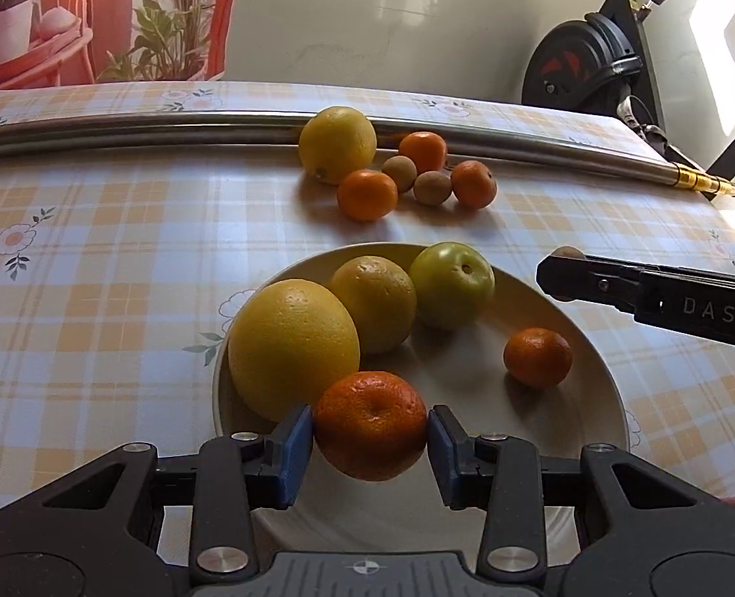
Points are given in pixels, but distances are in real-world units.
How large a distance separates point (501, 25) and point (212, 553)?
1.691 meters

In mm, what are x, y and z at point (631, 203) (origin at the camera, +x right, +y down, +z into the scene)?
(269, -97, 444)

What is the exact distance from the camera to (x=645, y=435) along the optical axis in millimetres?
246

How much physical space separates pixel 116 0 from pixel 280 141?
0.654 meters

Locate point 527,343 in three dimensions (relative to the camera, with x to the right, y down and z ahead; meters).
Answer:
(0.081, 0.023, 0.239)

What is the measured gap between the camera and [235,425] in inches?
7.42

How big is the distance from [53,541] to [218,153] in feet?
1.141

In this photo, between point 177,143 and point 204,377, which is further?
point 177,143

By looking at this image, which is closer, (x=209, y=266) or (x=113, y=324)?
(x=113, y=324)

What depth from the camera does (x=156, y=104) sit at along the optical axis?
412 millimetres

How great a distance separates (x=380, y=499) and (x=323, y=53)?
1.434 meters

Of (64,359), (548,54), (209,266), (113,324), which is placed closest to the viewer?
(64,359)

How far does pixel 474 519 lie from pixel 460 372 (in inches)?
3.23

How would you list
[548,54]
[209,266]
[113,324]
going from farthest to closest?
1. [548,54]
2. [209,266]
3. [113,324]

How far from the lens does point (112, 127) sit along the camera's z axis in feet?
1.088

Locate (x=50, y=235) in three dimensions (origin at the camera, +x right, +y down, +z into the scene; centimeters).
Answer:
(-20.4, -4.1, 26.9)

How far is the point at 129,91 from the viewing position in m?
0.430

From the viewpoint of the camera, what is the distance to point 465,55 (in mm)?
1464

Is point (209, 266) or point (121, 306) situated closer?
point (121, 306)

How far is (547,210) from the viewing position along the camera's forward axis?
1.296ft

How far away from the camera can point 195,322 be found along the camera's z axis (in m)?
0.248

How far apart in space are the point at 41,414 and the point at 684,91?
1566mm

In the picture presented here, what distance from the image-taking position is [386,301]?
228 mm
